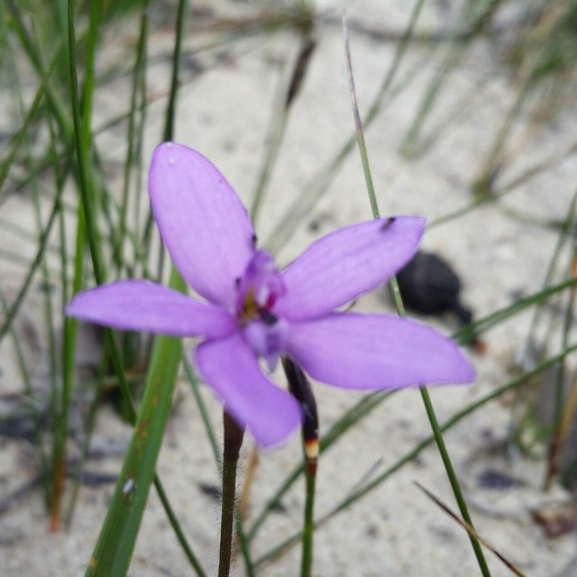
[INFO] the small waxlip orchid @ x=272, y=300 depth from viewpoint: 3.9 in
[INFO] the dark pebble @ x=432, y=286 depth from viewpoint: 7.2 in
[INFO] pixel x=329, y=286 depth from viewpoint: 4.0 in
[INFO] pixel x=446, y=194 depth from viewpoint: 8.4 in
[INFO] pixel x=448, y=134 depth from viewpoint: 9.2 in
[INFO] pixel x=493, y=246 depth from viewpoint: 8.0 in
